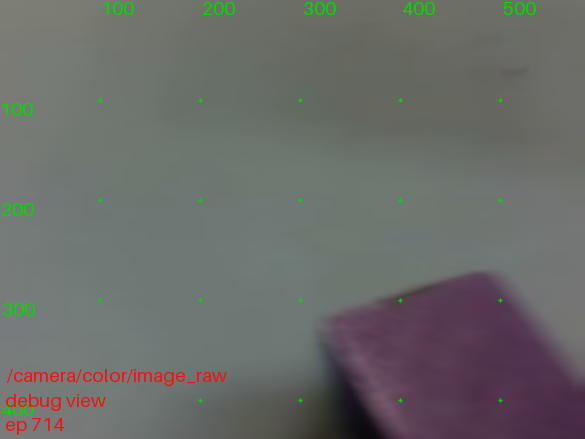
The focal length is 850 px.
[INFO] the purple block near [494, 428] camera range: 10.4cm
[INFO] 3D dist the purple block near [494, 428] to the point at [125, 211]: 5.3cm
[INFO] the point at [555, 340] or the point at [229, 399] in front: the point at [229, 399]
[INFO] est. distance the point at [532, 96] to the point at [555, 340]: 3.8cm
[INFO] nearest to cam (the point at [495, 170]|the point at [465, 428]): the point at [465, 428]
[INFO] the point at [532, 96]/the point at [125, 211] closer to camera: the point at [125, 211]
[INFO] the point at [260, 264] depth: 11.5cm
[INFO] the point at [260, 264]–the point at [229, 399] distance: 1.9cm
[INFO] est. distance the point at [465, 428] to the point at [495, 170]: 4.2cm
